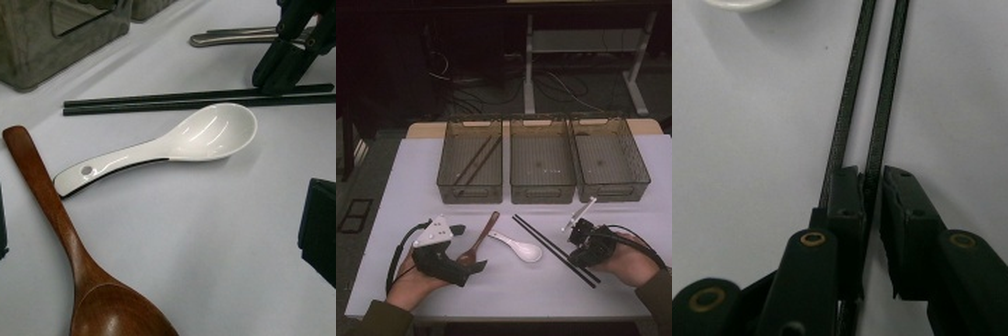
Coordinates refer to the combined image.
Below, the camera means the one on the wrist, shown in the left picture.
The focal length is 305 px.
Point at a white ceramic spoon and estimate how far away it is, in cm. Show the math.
Location: (171, 143)
Edge pixels: (53, 178), (257, 120)
Size in pixels = √((257 - 53)² + (178 - 120)²) = 212 px
Real size ≈ 13.3 cm
Depth = focal length × real size / size in pixels = 305 × 13.3 / 212 = 19.1 cm
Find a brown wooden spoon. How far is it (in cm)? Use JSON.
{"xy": [66, 237], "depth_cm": 14.3}
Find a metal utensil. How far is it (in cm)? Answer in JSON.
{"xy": [230, 36], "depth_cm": 31.7}
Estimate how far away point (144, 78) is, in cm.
25.8
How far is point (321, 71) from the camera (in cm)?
29.5
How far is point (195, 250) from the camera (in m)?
0.157
